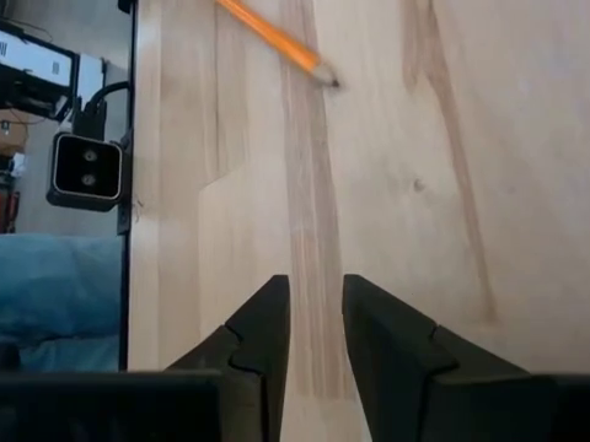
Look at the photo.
Operator: Estimate the distance from the camera to pixel (x=140, y=101).
Robot: Approximately 29.2 centimetres
Operator: Which has more distance from the camera: pixel (x=283, y=244) or pixel (x=280, y=361)?
Robot: Pixel (x=283, y=244)
Operator: Identify whichever of pixel (x=166, y=27) and pixel (x=473, y=244) lies farther from the camera.
Robot: Pixel (x=166, y=27)
